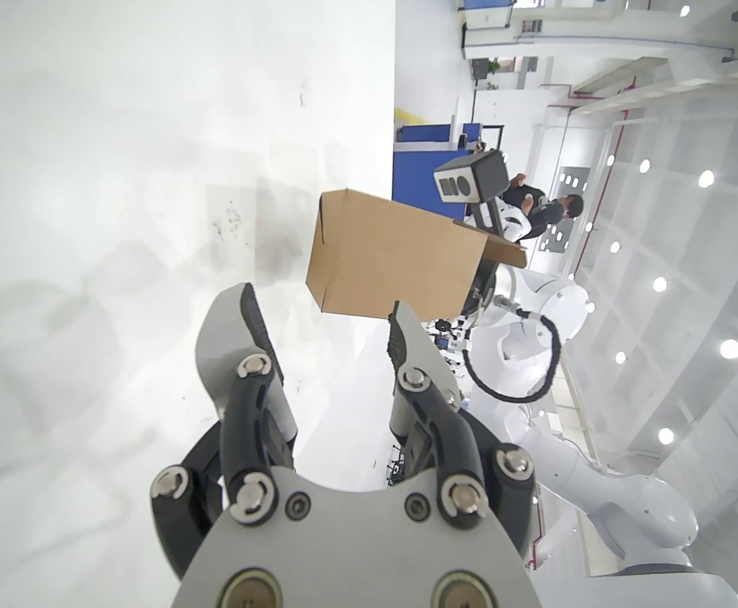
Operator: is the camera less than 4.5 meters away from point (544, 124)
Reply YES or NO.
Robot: NO
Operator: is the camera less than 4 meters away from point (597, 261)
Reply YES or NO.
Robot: NO
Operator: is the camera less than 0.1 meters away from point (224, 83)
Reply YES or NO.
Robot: NO
